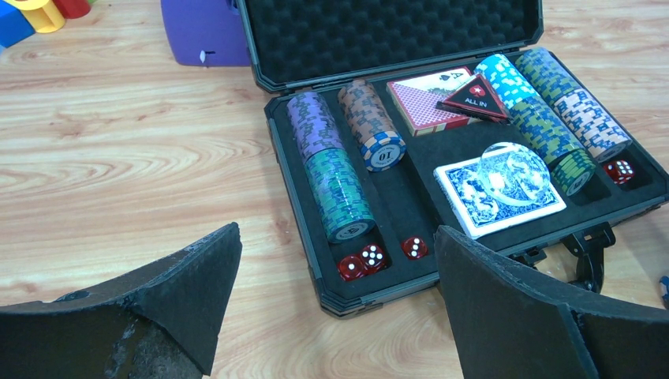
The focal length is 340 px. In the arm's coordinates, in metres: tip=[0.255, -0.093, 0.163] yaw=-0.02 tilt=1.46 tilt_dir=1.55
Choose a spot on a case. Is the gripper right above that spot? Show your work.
Case: pixel (323, 43)
Where the gripper would land: (331, 298)
Gap right in the image ≈ -0.014 m
Gap up in the image ≈ 0.252 m
Image right, in the arm's axes = (cos(yaw), sin(yaw)) = (cos(-0.02), sin(-0.02)) = (1.000, -0.020)
Image up, in the arm's axes = (-sin(yaw), cos(yaw)) = (0.020, 1.000)
Move = gap right × image right + gap up × image up = -0.014 × (1.000, -0.020) + 0.252 × (0.020, 1.000) = (-0.009, 0.252) m
Target = tip + move = (0.255, -0.093) + (-0.009, 0.252) = (0.246, 0.159) m
Distance to move = √((-0.009)² + 0.252²) = 0.252 m
Lined up (within 0.02 m)? 0.252 ≥ 0.02, so no
